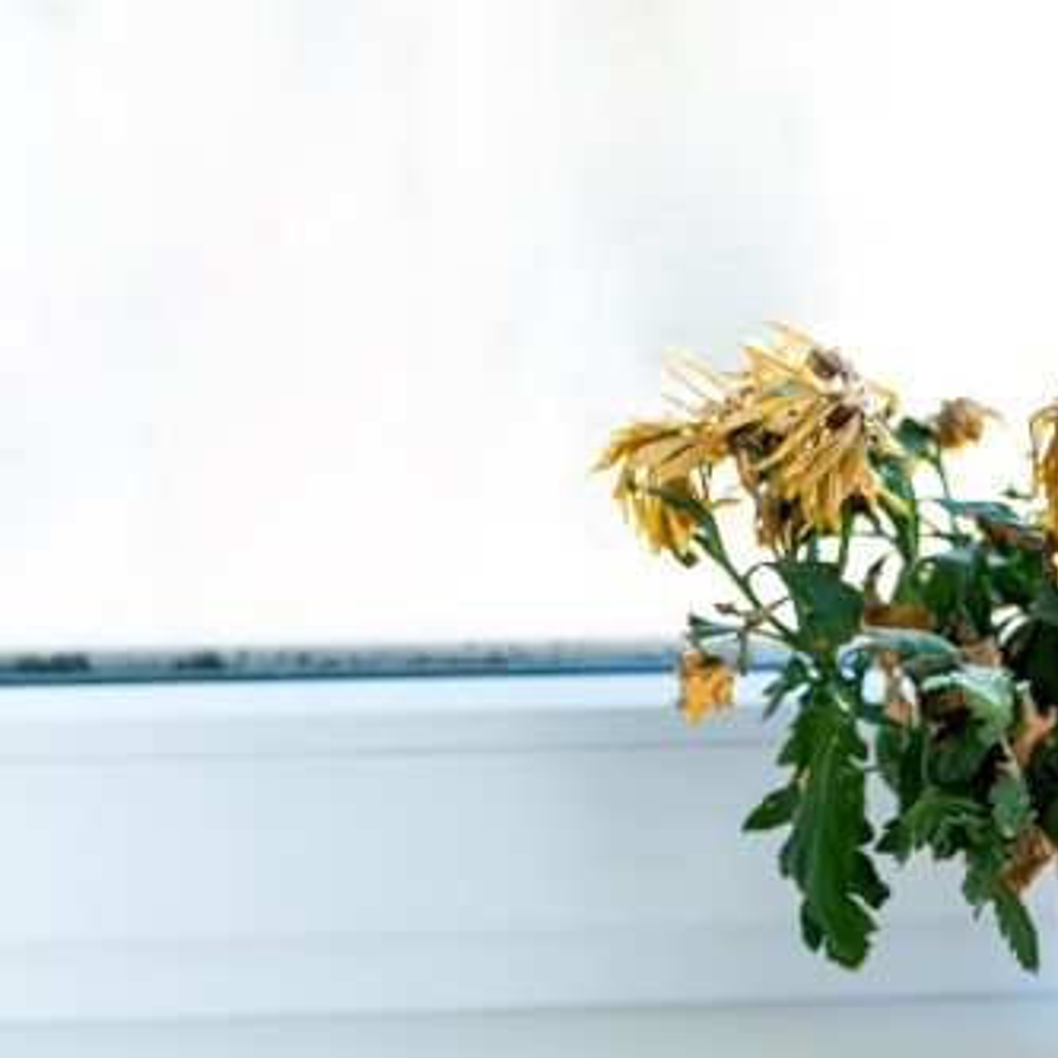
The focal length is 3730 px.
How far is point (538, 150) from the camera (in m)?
1.31
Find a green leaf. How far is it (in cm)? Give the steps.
Pixel: (830, 834)
Edge pixels: (821, 697), (843, 964)
Apparent size = sqrt((843 - 821)**2 + (964 - 697)**2) = 268 px
True size ~ 8.6 cm
Depth = focal length * true size / apparent size = 3730 * 8.6 / 268 = 119.7 cm
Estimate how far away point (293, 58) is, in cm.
129.5
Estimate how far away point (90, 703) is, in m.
1.34
